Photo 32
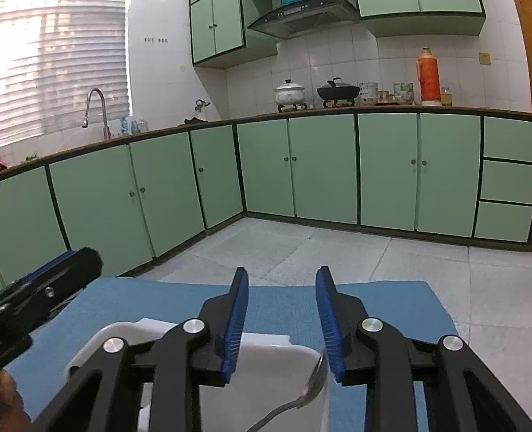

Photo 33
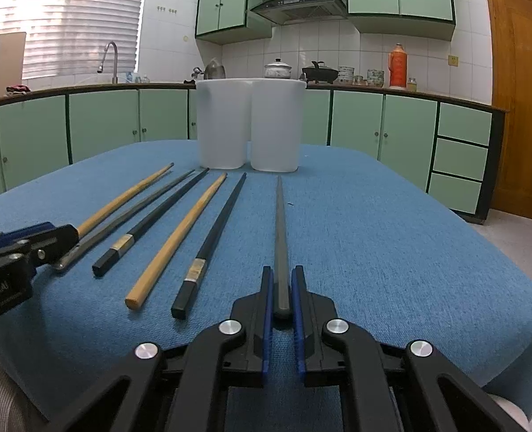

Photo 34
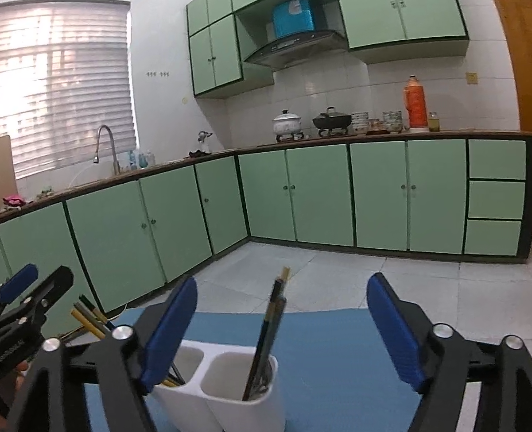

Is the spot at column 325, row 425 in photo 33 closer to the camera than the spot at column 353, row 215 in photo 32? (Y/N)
Y

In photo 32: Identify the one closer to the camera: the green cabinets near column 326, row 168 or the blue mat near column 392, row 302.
blue mat

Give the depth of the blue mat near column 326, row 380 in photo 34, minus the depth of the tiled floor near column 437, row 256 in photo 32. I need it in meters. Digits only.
-0.93

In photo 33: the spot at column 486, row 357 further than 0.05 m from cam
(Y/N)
Y

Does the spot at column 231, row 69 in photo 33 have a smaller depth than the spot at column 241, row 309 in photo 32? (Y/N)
N

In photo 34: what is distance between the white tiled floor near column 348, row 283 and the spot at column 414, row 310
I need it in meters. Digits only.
1.50

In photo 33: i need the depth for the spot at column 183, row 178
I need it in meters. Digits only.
0.32

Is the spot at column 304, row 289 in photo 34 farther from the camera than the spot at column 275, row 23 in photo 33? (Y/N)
N

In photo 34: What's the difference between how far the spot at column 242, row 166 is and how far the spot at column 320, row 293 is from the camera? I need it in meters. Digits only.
0.72

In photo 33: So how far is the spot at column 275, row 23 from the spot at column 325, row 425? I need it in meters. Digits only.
2.94

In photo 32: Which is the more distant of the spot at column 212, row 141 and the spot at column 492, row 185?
spot at column 212, row 141

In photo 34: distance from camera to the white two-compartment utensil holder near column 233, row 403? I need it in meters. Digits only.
0.20

